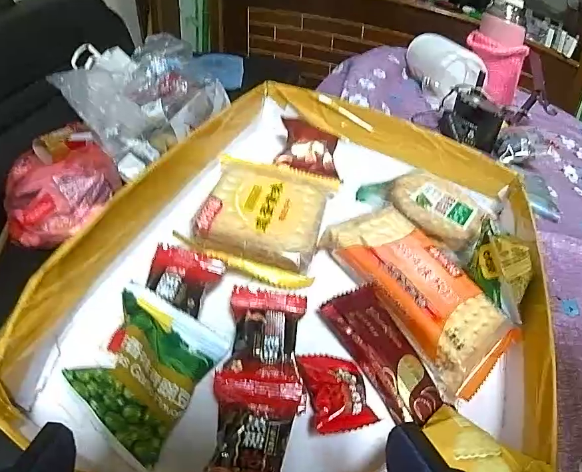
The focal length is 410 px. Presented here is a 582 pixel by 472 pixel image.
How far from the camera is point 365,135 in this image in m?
0.337

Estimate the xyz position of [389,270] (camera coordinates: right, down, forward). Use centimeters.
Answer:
(5.2, 1.7, 21.3)

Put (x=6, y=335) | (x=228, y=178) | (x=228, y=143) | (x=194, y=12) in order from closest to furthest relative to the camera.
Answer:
(x=6, y=335) → (x=228, y=178) → (x=228, y=143) → (x=194, y=12)

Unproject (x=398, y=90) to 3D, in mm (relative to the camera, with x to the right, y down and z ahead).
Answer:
(138, -187, 486)

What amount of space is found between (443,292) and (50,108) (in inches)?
39.94

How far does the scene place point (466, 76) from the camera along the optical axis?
47.9cm

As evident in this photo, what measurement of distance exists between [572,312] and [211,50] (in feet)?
4.752

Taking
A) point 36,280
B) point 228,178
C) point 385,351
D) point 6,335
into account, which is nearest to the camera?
point 6,335

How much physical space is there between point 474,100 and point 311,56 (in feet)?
3.154

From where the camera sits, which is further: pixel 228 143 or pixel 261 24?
pixel 261 24

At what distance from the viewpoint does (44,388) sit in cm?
14.9

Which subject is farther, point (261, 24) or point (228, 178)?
point (261, 24)

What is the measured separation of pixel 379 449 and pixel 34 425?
0.494 feet

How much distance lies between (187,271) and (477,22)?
1.226 metres

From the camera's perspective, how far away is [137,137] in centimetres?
85.7

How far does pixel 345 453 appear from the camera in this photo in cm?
15.2

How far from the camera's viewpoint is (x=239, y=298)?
0.623 feet

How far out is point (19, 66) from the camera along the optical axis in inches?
31.38

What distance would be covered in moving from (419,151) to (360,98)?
0.105 metres

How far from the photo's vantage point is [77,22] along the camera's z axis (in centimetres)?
96.2

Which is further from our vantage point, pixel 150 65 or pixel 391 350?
pixel 150 65

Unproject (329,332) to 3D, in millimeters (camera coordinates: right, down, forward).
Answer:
(19, 47, 199)

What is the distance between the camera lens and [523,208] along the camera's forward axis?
0.901ft
